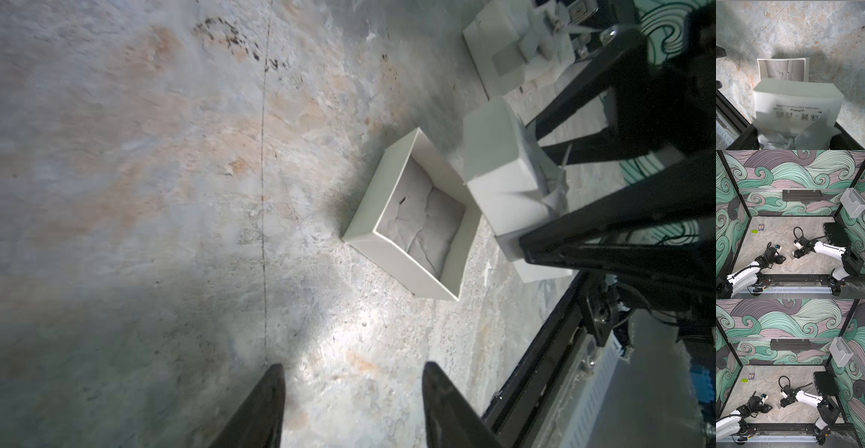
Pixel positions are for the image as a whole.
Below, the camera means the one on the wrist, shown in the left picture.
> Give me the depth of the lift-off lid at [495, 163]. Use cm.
Roughly 12.5 cm from the viewpoint.
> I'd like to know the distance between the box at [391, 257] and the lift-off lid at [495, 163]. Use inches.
Roughly 2.7 in.
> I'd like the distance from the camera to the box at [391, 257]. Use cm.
Its depth is about 14.3 cm.
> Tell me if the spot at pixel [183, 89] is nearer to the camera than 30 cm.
yes
